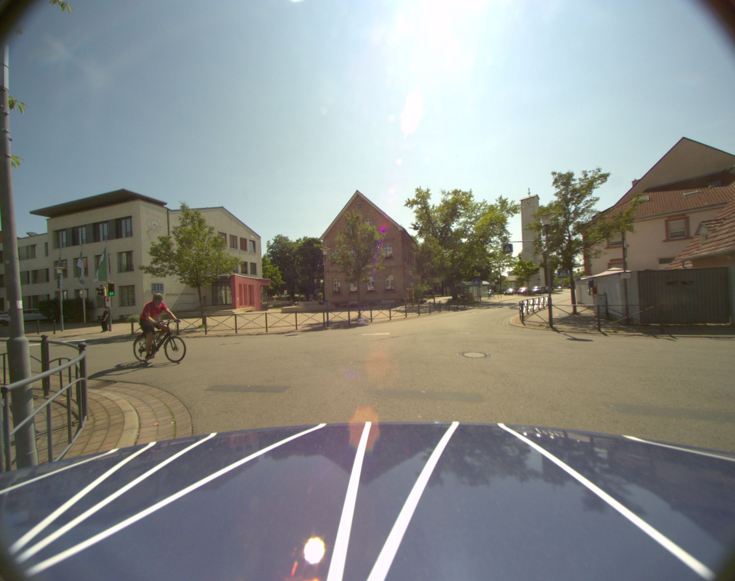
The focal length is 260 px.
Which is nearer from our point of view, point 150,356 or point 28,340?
point 150,356

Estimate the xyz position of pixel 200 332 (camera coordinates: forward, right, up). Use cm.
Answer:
(1508, -986, -229)

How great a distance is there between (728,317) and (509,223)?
23582mm

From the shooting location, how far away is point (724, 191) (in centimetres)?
2054

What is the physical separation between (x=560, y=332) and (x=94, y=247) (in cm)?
3881

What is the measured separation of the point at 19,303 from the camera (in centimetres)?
3503

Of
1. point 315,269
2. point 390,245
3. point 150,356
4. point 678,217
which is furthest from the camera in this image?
point 315,269

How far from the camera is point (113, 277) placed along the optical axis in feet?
82.0

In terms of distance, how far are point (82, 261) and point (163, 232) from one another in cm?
641

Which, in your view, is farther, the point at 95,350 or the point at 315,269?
the point at 315,269

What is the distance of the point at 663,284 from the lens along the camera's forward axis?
9.26 metres

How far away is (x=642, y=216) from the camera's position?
22.3 m

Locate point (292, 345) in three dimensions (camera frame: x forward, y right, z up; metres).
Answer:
(9.54, -2.82, -1.93)

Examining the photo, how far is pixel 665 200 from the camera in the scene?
23491 millimetres

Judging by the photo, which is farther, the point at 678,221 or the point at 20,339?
the point at 678,221

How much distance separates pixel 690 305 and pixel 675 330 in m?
1.09

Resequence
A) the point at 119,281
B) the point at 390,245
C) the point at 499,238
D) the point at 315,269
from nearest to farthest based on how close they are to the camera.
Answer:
the point at 119,281 < the point at 499,238 < the point at 390,245 < the point at 315,269

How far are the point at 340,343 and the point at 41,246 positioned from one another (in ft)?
157

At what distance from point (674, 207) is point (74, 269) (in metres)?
56.6

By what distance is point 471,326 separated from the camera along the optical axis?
12417mm

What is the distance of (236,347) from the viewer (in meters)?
9.74

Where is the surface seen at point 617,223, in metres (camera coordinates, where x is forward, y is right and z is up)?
(12.60, 12.15, 3.41)

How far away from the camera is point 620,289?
32.2ft
